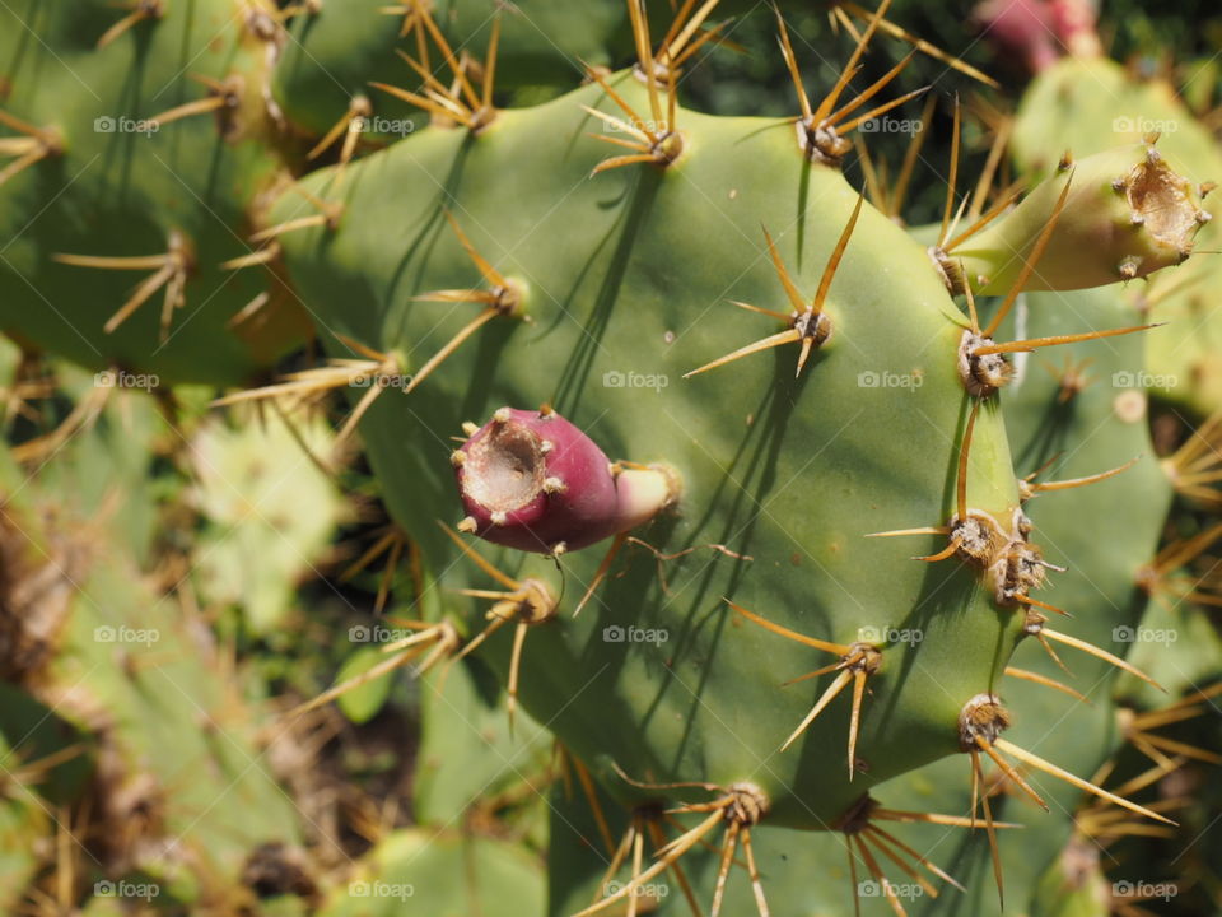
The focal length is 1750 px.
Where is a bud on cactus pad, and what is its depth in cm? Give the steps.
Position in the image: (551, 484)
Endpoints: (455, 466), (668, 504)
Apparent size = sqrt((668 - 455)^2 + (504 - 466)^2) = 216 px
Real size: about 4.9 cm
Depth = focal length * real size / apparent size = 1750 * 4.9 / 216 = 39.7 cm
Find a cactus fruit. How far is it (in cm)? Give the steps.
Position in the image: (1087, 223)
Endpoints: (945, 266), (1194, 192)
Apparent size = sqrt((1194 - 945)^2 + (266 - 192)^2) = 260 px
Real size: about 6.2 cm
Depth = focal length * real size / apparent size = 1750 * 6.2 / 260 = 41.7 cm
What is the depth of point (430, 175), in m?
0.499
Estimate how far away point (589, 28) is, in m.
0.516
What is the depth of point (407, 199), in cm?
50.4
